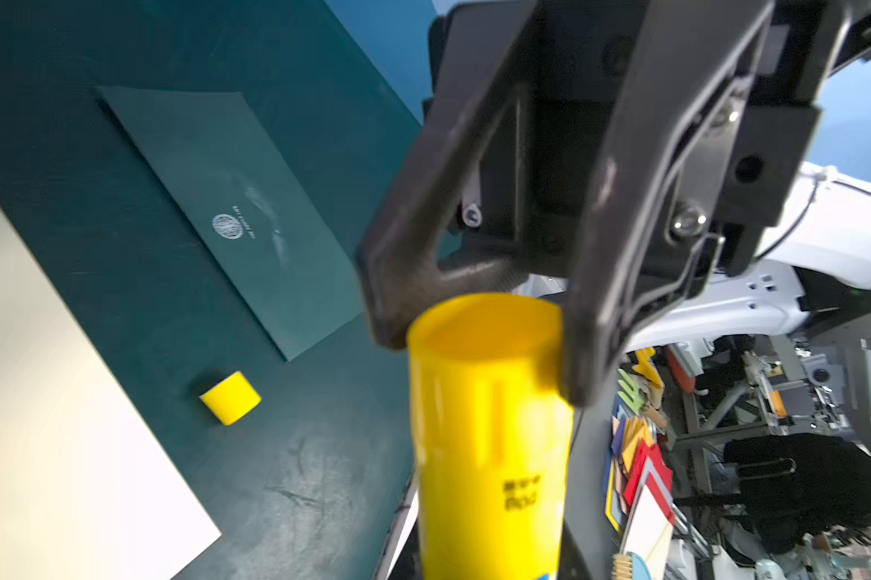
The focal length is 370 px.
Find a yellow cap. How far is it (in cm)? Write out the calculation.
Position in the image: (231, 398)
Edges: (219, 383), (244, 415)
Span in pixels = sqrt((244 - 219)**2 + (415 - 383)**2) = 41 px
True span ~ 2.5 cm
Depth = focal length * true span / span in pixels = 370 * 2.5 / 41 = 22.6 cm
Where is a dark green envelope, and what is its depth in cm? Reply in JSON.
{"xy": [202, 140], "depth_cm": 30.1}
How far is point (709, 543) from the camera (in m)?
0.801
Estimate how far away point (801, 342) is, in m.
0.366
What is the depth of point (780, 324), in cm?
36.0
